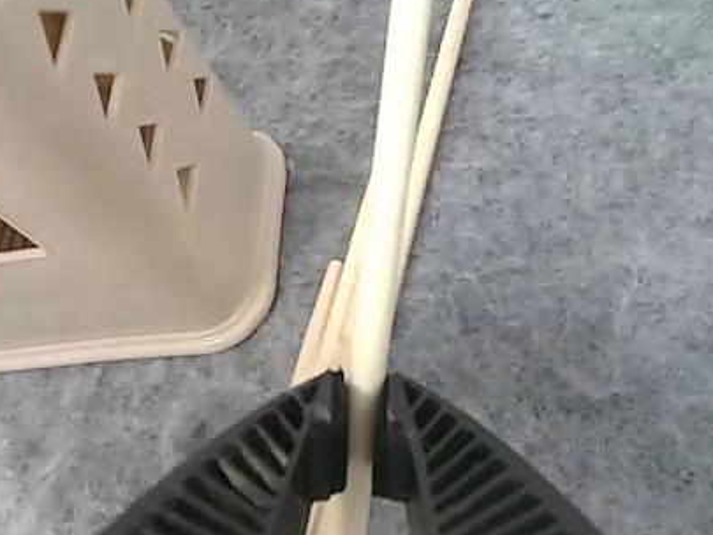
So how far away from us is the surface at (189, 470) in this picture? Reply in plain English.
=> That's 0.103 m.
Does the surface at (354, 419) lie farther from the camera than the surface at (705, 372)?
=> Nope.
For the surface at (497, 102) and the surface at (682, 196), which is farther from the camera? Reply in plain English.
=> Looks like the surface at (497, 102).
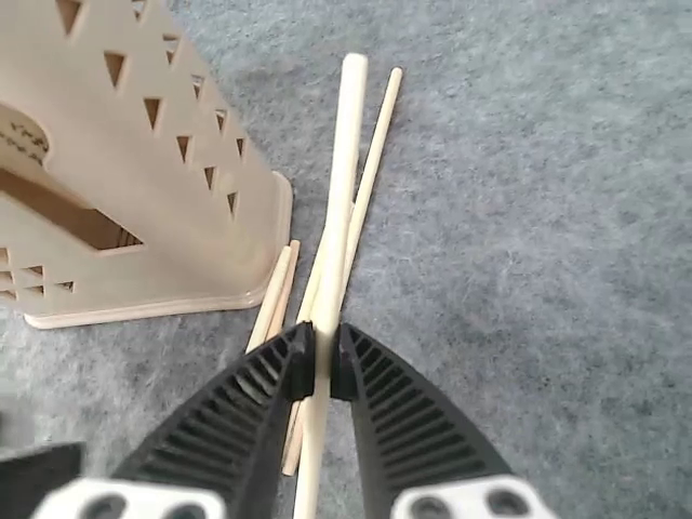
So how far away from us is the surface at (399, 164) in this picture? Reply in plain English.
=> That's 0.229 m.
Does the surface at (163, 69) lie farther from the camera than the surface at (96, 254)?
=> Nope.
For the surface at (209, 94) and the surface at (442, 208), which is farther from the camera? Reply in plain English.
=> Looks like the surface at (442, 208).
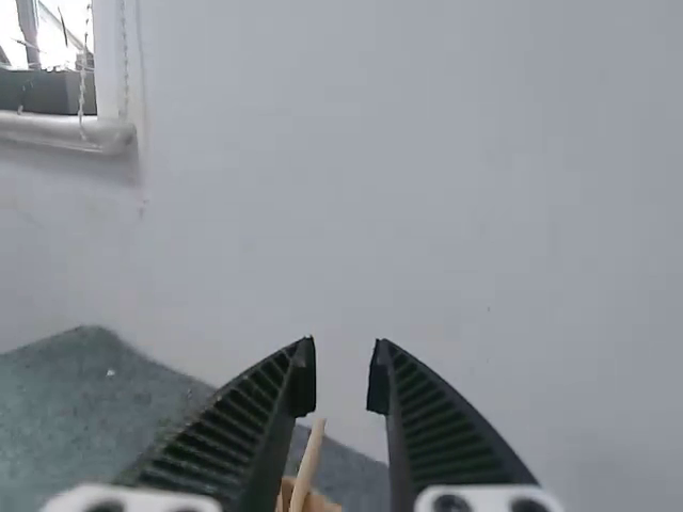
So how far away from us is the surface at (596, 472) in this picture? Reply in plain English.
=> That's 0.353 m.
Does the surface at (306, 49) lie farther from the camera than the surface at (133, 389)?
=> Nope.
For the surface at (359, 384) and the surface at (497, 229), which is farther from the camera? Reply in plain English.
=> Looks like the surface at (359, 384).
